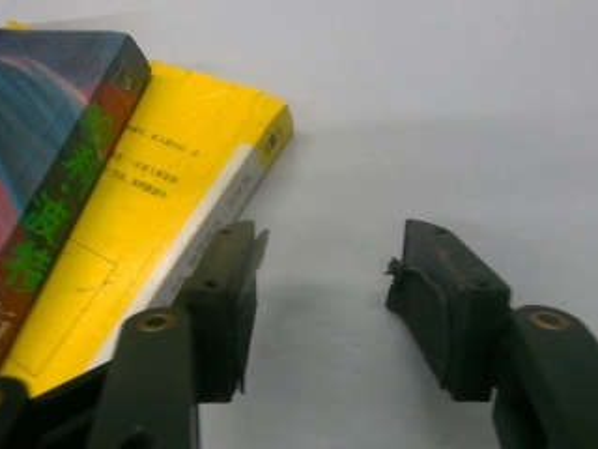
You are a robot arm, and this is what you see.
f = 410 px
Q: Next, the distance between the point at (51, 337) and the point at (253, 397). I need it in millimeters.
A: Approx. 55 mm
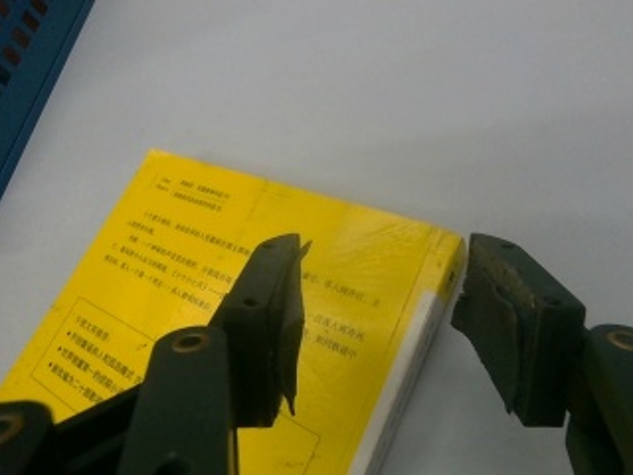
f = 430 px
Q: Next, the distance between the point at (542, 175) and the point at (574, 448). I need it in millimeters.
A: Approx. 101 mm
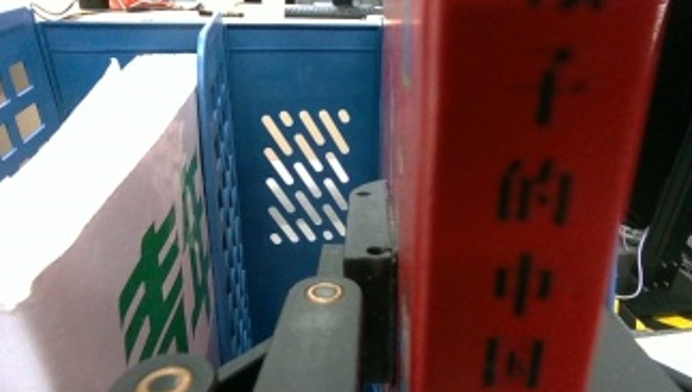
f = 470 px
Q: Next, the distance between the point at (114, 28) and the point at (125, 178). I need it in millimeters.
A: Approx. 183 mm
